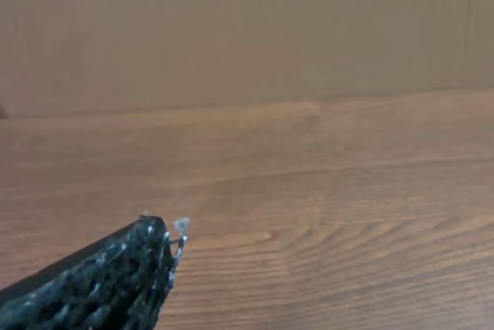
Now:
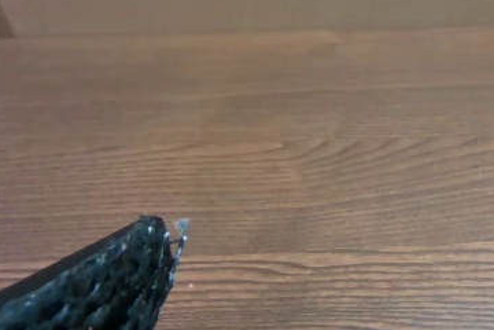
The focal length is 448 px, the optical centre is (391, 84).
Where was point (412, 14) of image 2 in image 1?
[388, 81]
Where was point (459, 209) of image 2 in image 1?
[432, 298]
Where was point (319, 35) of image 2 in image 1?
[301, 105]
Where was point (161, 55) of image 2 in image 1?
[151, 134]
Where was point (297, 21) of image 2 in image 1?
[280, 92]
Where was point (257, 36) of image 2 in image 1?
[242, 108]
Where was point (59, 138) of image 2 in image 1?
[60, 235]
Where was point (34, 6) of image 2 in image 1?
[26, 87]
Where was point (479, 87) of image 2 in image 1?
[451, 161]
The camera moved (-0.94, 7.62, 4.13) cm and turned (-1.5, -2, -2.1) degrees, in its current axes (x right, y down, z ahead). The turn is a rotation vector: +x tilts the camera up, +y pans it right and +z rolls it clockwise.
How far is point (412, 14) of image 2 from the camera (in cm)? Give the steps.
Match in image 1: (388, 81)
Lens distortion: small
Corrected for the turn = (388, 81) rotated by (1.5, 2, 2.1) degrees = (404, 69)
Shift in y = 69 - 14 = 55 px
Pixels from centre = 69 - 84 = -15 px
Depth = (focal length · move down - pixels from centre · move ahead) / shift = (448 · 7.62 - (-15) · 4.13) / 55 = (3413.76 - (-61.95)) / 55 = 3475.71 / 55 = 63.2 cm
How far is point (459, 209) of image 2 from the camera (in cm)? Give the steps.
Match in image 1: (432, 298)
Lens distortion: small
Corrected for the turn = (432, 298) rotated by (1.5, 2, 2.1) degrees = (440, 286)
Shift in y = 286 - 209 = 77 px
Pixels from centre = 286 - 84 = 202 px
Depth = (focal length · move down - pixels from centre · move ahead) / shift = (448 · 7.62 - 202 · 4.13) / 77 = (3413.76 - 834.26) / 77 = 2579.5 / 77 = 33.5 cm
